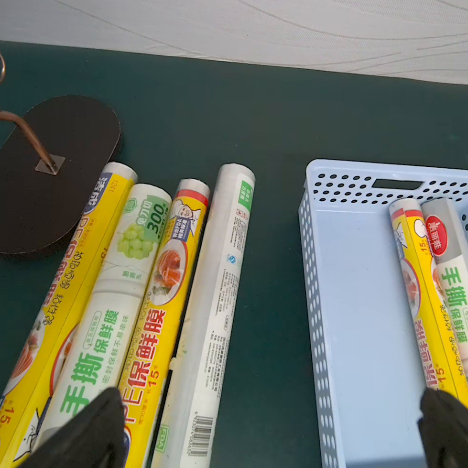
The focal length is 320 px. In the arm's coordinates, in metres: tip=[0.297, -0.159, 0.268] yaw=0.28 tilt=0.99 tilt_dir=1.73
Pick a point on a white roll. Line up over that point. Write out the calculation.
White roll: pixel (181, 457)
Going straight down, the gripper lands at: (230, 418)
Error right in the picture ≈ -0.039 m
Error up in the picture ≈ -0.026 m
Picture right, in the arm's axes = (cos(yaw), sin(yaw)) = (cos(0.28), sin(0.28)) = (0.961, 0.276)
Picture up, in the arm's axes = (-sin(yaw), cos(yaw)) = (-0.276, 0.961)
Move = error right · picture right + error up · picture up = -0.039 · (0.961, 0.276) + (-0.026) · (-0.276, 0.961) = (-0.030, -0.036) m
Target = tip + move = (0.297, -0.159) + (-0.030, -0.036) = (0.267, -0.195) m
Length of the move = √((-0.030)² + (-0.036)²) = 0.047 m
Already lined up (within 0.02 m)? 0.047 ≥ 0.02, so no
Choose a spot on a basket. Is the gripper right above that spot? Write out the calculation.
Basket: pixel (369, 384)
Going straight down, the gripper lands at: (230, 418)
Error right in the picture ≈ 0.150 m
Error up in the picture ≈ 0.031 m
Picture right, in the arm's axes = (cos(yaw), sin(yaw)) = (cos(0.28), sin(0.28)) = (0.961, 0.276)
Picture up, in the arm's axes = (-sin(yaw), cos(yaw)) = (-0.276, 0.961)
Move = error right · picture right + error up · picture up = 0.150 · (0.961, 0.276) + 0.031 · (-0.276, 0.961) = (0.136, 0.071) m
Target = tip + move = (0.297, -0.159) + (0.136, 0.071) = (0.433, -0.088) m
Length of the move = √(0.136² + 0.071²) = 0.153 m
Lined up (within 0.02 m)? 0.153 ≥ 0.02, so no
